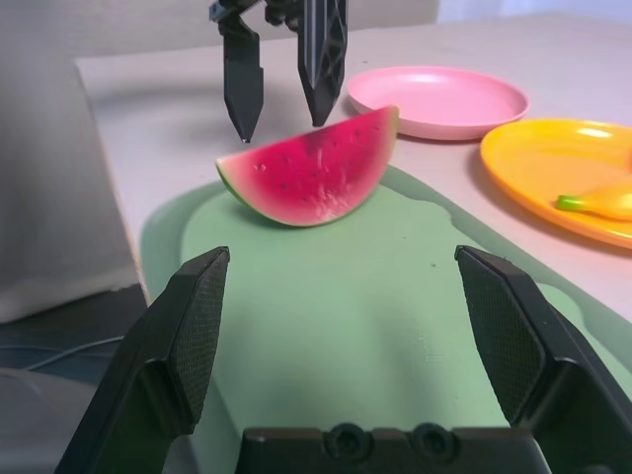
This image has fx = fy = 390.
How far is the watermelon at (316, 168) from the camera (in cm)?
25.3
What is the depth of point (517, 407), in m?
0.086
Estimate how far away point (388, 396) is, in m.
0.166
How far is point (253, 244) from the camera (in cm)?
24.0
